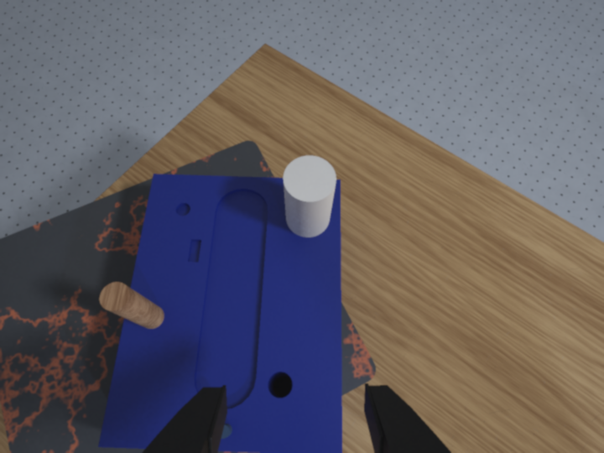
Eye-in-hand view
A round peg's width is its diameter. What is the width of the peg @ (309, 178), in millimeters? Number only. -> 38
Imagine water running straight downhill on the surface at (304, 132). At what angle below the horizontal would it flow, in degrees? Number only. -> 0
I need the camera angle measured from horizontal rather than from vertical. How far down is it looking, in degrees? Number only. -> 67
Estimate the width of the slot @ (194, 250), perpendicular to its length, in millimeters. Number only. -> 9
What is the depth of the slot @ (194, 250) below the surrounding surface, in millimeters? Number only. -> 4
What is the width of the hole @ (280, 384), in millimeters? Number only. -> 18
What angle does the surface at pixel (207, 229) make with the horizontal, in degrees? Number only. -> 0
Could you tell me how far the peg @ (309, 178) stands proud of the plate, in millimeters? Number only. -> 67
